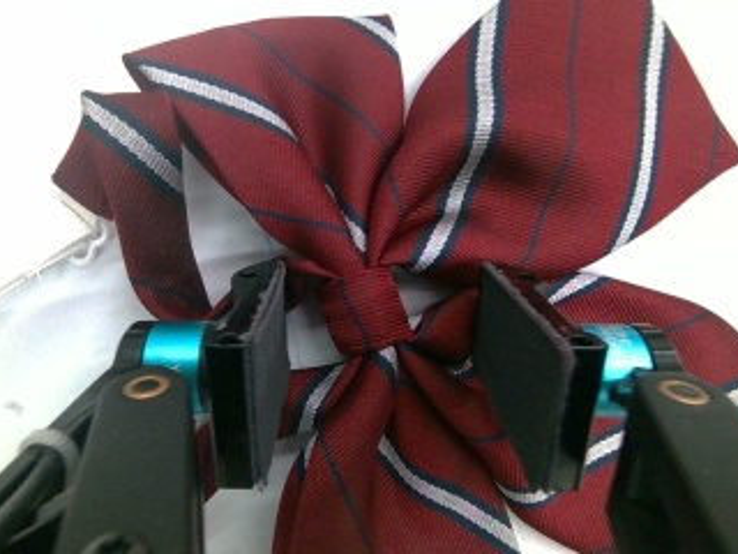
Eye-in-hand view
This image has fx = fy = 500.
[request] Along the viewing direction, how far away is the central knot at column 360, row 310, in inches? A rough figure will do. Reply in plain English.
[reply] The central knot at column 360, row 310 lies at roughly 4 inches from the camera.
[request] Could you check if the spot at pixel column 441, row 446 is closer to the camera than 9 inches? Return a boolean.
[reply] true
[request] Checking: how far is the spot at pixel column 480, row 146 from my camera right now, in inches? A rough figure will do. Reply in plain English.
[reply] The depth at the spot at pixel column 480, row 146 is 4 inches.
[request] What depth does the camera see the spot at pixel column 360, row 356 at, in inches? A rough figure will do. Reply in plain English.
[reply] As far as I can tell, the spot at pixel column 360, row 356 is 4 inches from the camera.
